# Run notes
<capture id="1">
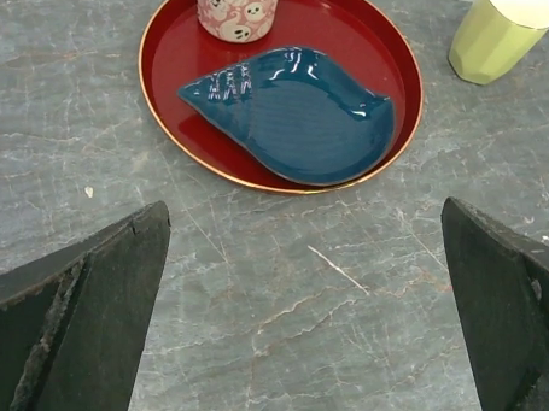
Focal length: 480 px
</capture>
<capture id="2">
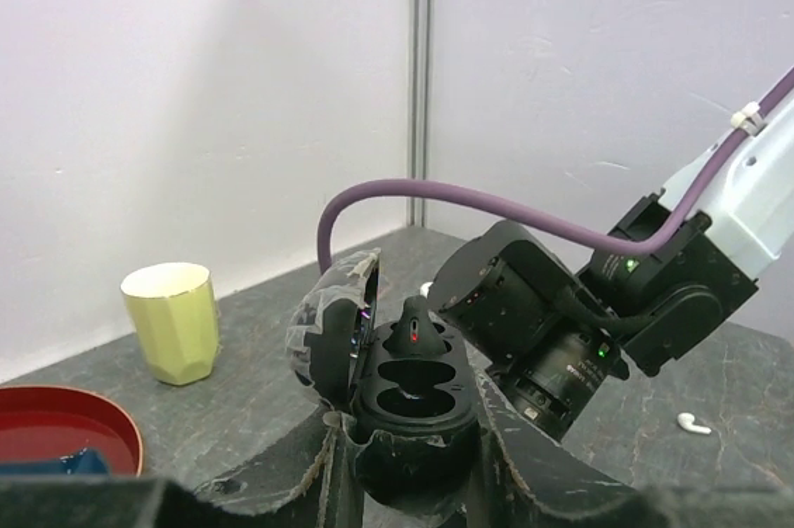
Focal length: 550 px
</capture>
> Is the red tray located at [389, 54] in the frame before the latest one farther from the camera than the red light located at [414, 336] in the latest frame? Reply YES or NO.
YES
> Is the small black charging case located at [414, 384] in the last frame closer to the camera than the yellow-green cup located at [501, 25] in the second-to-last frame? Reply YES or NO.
YES
